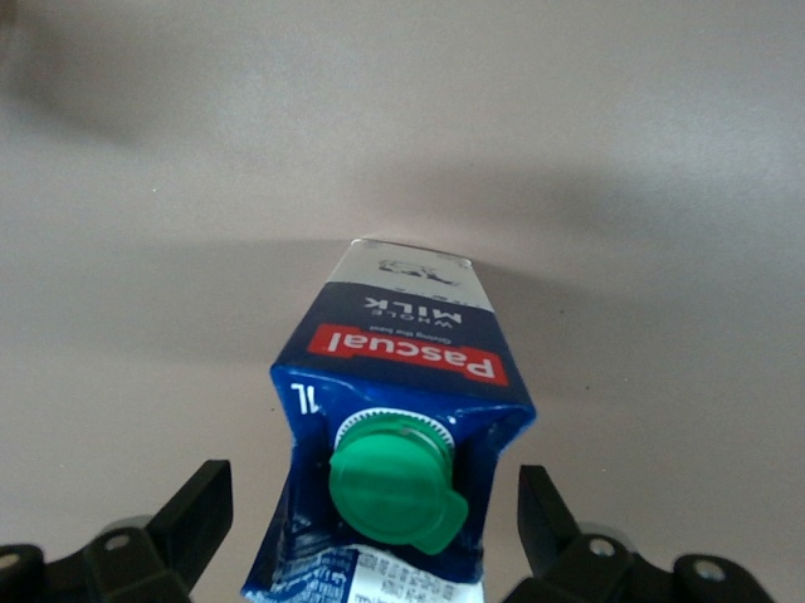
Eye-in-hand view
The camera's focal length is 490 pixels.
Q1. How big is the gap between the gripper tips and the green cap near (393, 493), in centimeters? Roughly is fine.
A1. 5cm

